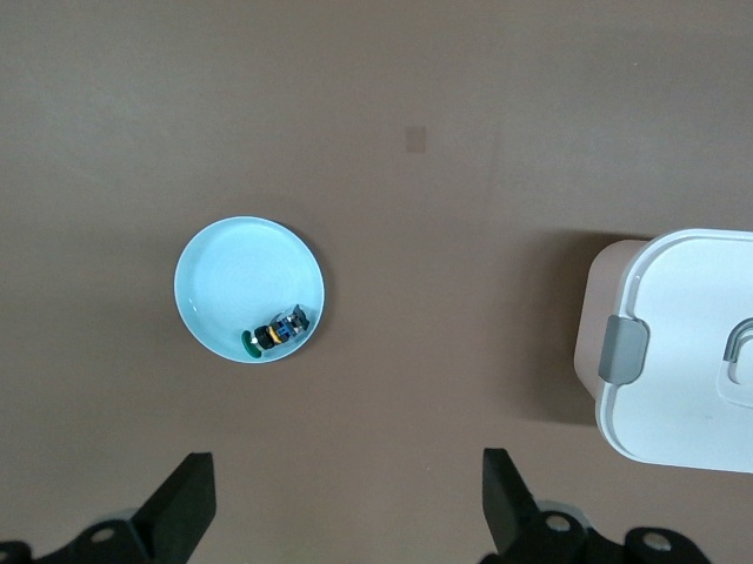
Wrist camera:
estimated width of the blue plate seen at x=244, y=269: 18.7 cm
